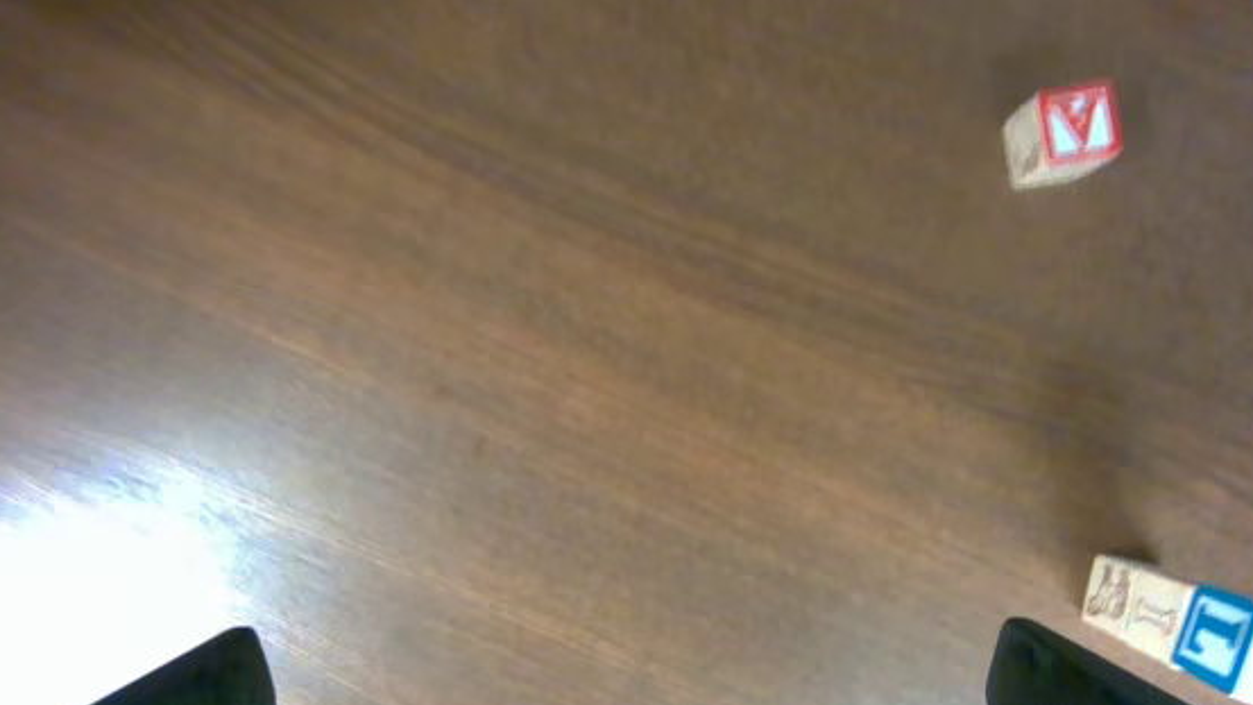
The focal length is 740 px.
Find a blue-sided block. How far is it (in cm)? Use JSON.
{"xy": [1220, 626], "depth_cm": 24.4}
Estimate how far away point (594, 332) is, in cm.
33.4
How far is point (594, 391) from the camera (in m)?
0.334
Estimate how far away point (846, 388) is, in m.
0.327
